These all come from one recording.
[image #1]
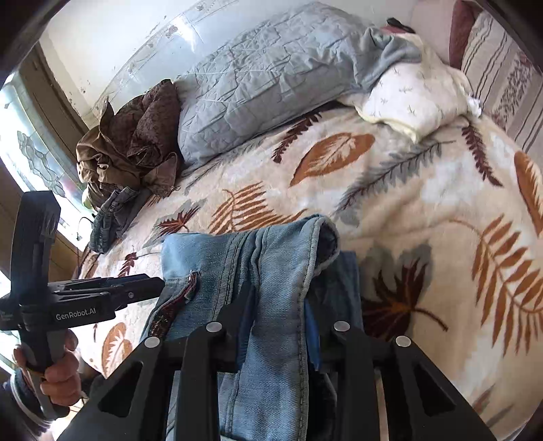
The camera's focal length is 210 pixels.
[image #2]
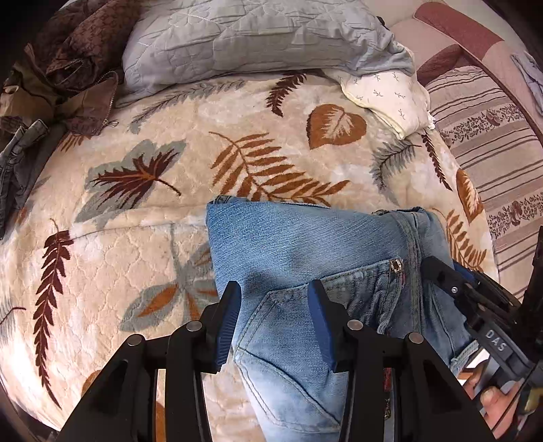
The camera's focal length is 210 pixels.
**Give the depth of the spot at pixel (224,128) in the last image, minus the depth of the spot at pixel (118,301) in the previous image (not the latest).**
14.0 cm.

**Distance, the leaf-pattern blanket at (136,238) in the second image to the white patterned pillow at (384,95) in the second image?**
48.9 cm.

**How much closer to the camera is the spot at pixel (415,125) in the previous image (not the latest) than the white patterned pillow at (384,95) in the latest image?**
8.6 cm.

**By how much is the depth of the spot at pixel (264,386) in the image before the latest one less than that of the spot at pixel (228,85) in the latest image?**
21.6 cm.

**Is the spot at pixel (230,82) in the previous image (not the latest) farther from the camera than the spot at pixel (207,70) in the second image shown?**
Yes.

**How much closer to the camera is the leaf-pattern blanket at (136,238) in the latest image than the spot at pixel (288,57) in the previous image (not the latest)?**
13.9 cm.

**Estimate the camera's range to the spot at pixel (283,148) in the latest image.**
26.4 cm.

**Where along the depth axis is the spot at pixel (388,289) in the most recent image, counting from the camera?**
12.3 cm.

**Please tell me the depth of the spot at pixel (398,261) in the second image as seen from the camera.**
12.9 cm.

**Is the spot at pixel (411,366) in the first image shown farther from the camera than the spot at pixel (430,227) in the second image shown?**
No.

